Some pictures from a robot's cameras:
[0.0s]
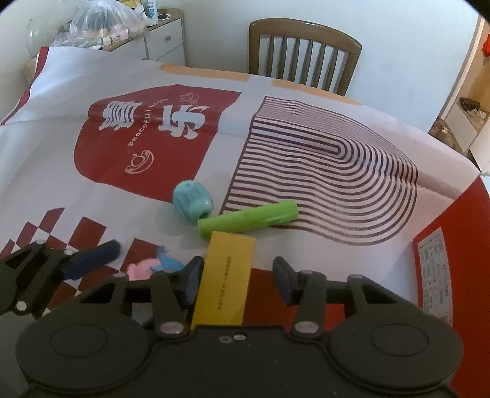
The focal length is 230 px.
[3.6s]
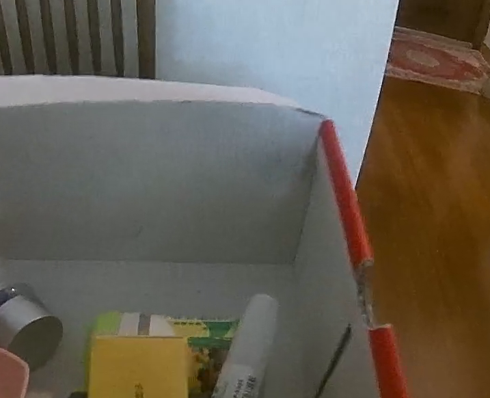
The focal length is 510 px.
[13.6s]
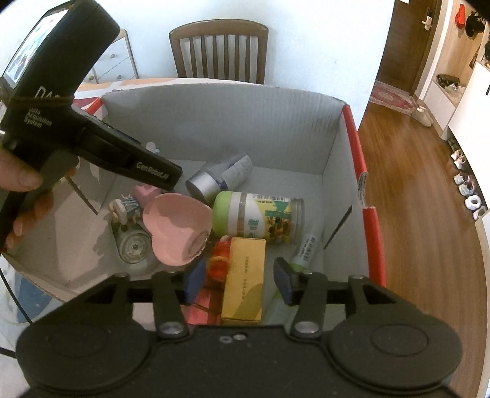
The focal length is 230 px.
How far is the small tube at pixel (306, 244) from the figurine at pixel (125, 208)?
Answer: 182 millimeters
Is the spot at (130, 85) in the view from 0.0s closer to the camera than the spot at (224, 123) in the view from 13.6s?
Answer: No
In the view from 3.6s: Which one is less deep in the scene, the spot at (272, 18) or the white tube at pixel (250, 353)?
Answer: The white tube at pixel (250, 353)
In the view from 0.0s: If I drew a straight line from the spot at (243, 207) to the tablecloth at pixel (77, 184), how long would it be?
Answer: 195 millimeters
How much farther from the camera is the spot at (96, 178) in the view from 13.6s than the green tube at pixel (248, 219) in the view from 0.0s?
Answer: 60 millimeters
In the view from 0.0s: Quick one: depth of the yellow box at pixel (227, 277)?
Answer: 141 millimeters
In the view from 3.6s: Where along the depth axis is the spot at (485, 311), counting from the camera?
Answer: 1329 millimeters
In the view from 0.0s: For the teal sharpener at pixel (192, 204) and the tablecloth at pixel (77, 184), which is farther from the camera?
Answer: The tablecloth
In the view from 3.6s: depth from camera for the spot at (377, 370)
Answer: 155 millimeters
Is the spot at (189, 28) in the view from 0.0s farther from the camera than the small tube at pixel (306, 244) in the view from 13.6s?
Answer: Yes
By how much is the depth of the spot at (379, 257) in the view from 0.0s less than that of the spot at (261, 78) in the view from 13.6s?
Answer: 790 millimeters
